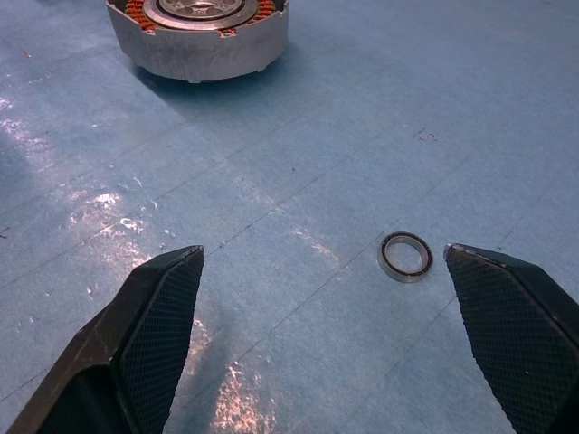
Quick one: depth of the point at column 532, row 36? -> about 10.4 in
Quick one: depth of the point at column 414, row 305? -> about 5.2 in
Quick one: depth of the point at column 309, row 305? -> about 5.1 in
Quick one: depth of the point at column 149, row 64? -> about 7.5 in
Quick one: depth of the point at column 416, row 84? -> about 8.5 in
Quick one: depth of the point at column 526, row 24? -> about 10.8 in
